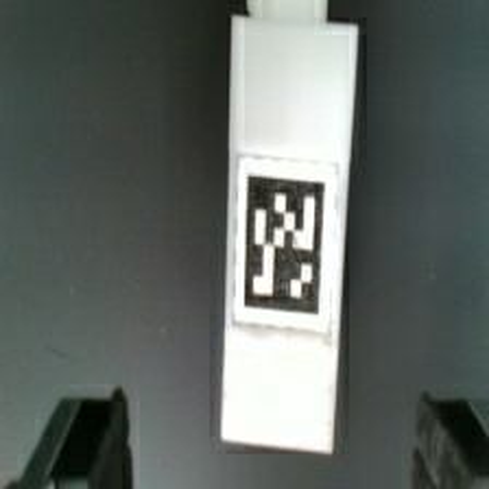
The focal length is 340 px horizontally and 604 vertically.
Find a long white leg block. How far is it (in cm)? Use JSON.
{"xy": [293, 84], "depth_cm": 8.8}
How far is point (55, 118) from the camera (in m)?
0.12
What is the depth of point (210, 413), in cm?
12.9
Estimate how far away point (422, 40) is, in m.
0.11
